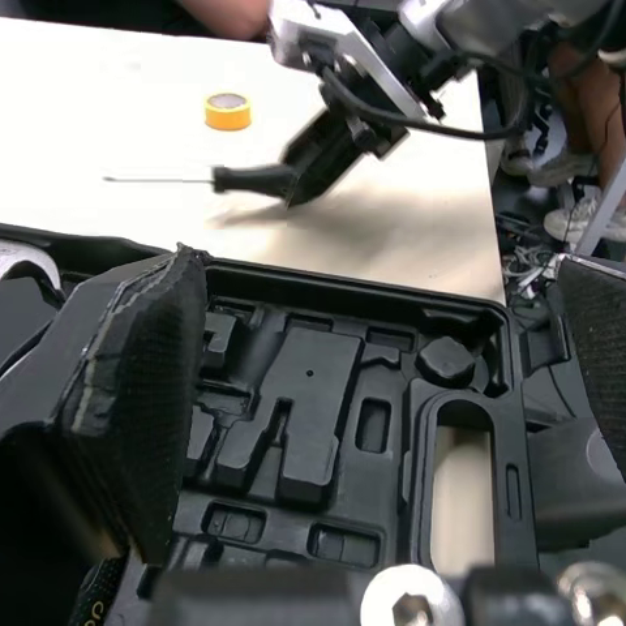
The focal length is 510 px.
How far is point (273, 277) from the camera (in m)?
0.28
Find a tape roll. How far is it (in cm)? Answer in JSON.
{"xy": [226, 111], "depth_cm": 46.0}
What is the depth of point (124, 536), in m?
0.07
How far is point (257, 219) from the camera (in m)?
0.37
